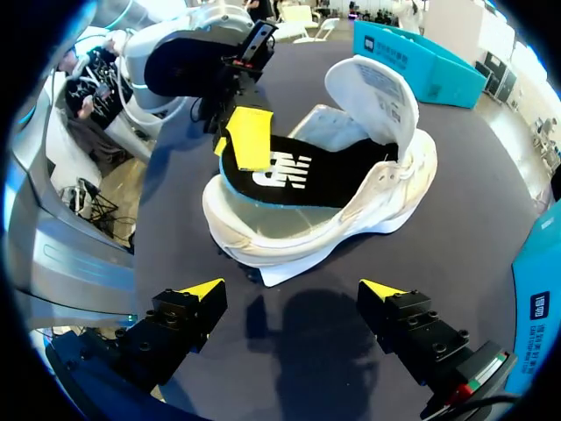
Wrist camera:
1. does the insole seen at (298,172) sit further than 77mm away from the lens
yes
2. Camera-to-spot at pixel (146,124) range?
1002mm
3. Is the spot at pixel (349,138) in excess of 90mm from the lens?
yes
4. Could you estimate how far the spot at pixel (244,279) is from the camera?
197mm
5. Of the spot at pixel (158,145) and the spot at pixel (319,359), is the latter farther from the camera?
no
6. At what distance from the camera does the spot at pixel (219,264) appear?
207mm
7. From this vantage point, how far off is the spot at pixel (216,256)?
211mm
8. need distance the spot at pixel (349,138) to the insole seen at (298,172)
56mm
